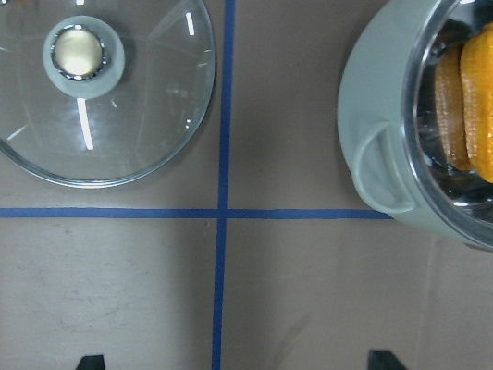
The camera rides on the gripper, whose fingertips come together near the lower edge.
The pot located at column 388, row 136 or the lid located at column 87, row 80: which one is nearer the fingertips?
Answer: The pot
